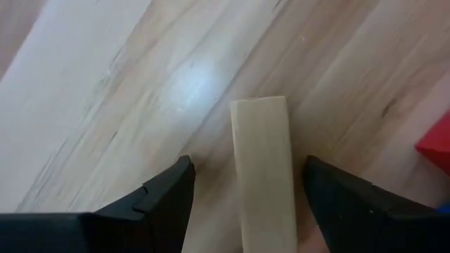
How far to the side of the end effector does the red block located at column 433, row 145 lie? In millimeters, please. The sideways correction needed to align the end effector with the red block located at column 433, row 145 is 78 millimeters to the right.
